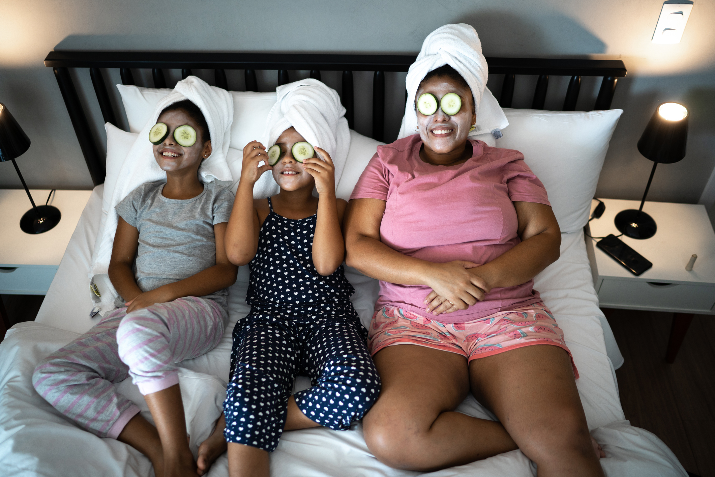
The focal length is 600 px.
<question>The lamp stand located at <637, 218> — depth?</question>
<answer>1.85m</answer>
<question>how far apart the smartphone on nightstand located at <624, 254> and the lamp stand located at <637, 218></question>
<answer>0.17m</answer>
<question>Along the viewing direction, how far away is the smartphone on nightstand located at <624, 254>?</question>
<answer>1.75m</answer>
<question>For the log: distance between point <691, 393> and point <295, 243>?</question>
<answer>1.29m</answer>
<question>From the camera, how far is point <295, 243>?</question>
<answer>1.56m</answer>
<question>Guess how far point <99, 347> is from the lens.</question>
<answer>1.38m</answer>
